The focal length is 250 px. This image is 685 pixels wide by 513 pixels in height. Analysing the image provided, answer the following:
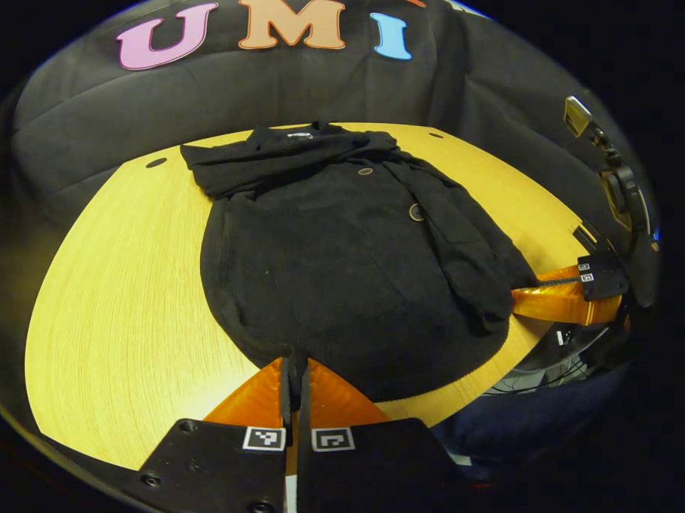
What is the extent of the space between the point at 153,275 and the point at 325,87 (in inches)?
28.34

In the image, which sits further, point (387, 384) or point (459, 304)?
point (459, 304)

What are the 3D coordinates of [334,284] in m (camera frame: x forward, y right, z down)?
(0.177, -0.005, 0.023)

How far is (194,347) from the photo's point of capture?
126 mm

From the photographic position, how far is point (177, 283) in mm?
161

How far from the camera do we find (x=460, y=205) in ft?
0.82

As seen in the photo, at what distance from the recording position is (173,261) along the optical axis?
17.7 centimetres

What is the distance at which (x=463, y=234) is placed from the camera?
0.21 metres

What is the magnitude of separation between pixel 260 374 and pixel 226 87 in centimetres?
73.4

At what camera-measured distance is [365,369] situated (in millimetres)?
133

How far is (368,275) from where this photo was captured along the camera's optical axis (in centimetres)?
18.5

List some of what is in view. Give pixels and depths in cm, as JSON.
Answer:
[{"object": "bench", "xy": [118, 290], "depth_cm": 14.0}, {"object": "garment", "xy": [337, 267], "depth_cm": 18.9}]

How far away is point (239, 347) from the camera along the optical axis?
0.13 meters

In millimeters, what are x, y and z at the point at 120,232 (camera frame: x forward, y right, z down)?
(192, -261, -36)

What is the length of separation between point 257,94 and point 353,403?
76.0 cm

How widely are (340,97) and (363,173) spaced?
497 millimetres

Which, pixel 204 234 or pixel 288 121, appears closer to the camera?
pixel 204 234

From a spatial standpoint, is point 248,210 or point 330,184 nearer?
point 248,210
